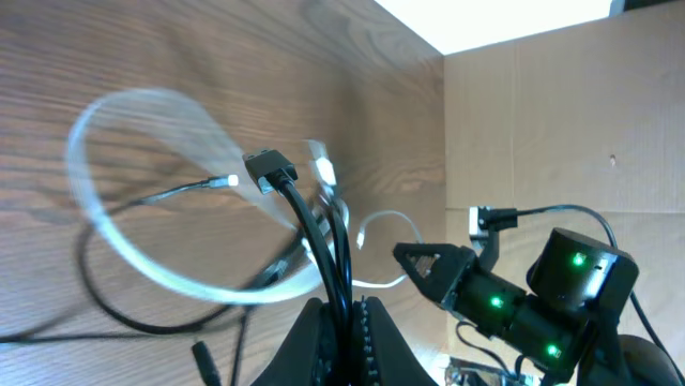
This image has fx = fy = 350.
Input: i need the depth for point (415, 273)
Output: 0.400 m
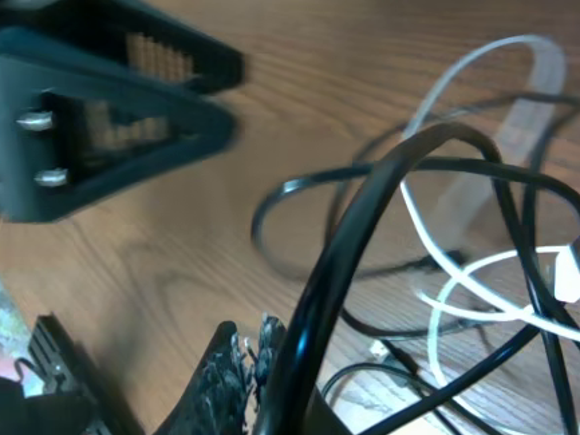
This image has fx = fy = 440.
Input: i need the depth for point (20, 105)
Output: 0.124 m
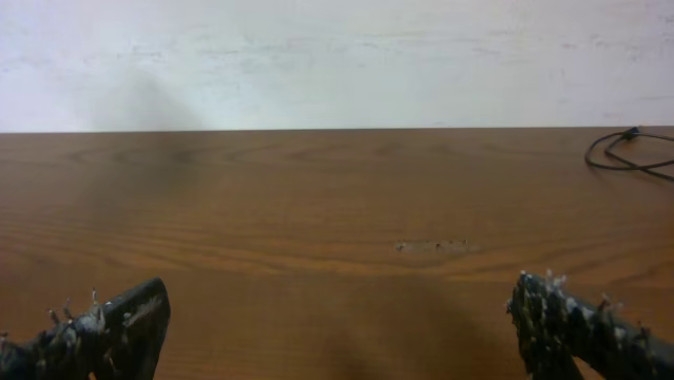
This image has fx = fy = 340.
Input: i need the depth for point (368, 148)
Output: 0.548 m
